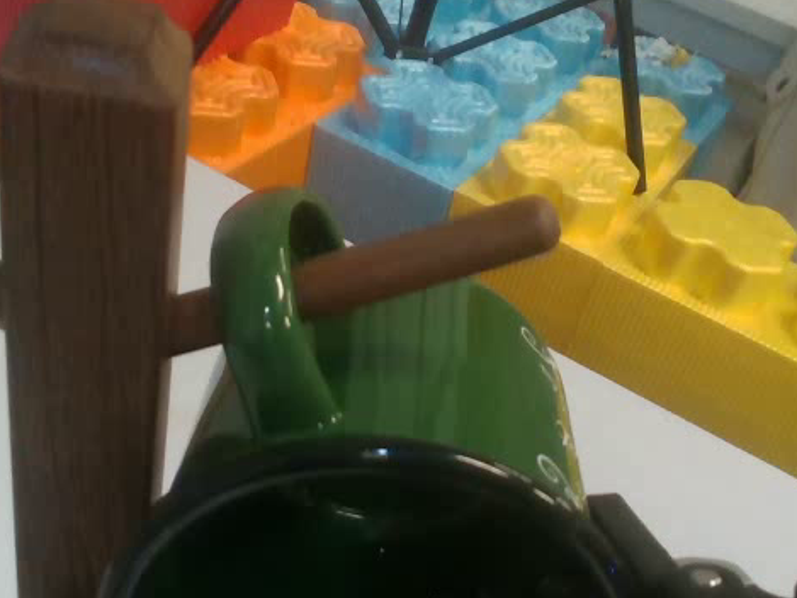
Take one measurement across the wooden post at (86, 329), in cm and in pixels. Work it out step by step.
Real span ≈ 2.2 cm
Edges: (7, 329), (165, 329)
Apparent span = 165 - 7 = 158 px
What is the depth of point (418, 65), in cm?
100.6
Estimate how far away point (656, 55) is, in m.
1.163
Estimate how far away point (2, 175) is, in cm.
13.2
